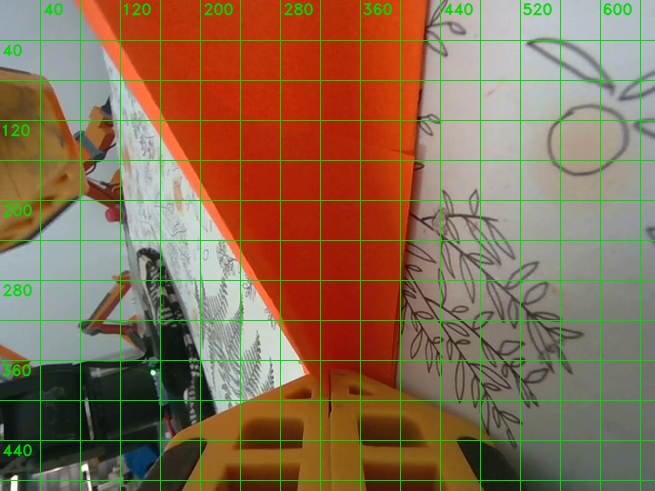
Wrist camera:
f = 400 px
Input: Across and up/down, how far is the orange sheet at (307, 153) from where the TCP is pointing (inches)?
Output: 0.2 inches to the left / 2.2 inches up
